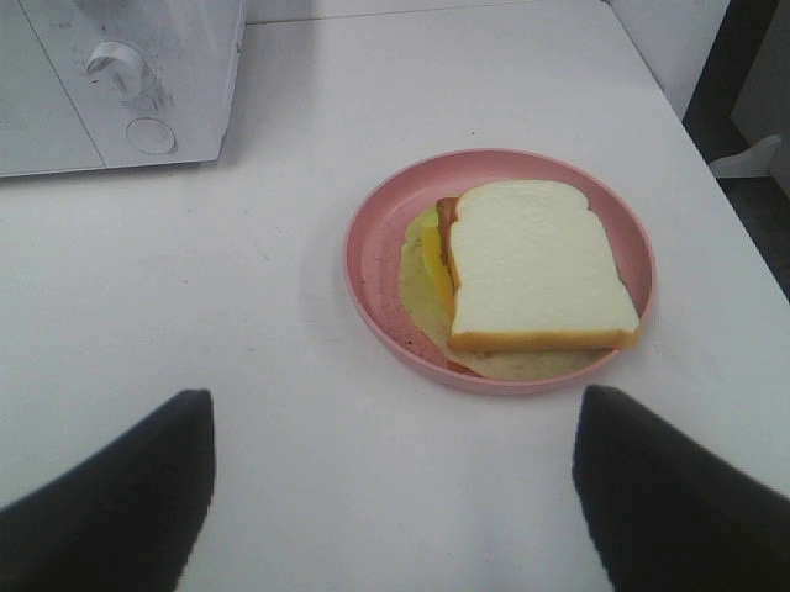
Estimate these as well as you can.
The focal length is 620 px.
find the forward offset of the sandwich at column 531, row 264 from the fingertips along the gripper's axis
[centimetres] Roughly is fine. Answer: 26
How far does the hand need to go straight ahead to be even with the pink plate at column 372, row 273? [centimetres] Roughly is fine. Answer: 31
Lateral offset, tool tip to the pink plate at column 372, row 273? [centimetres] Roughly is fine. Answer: 1 left
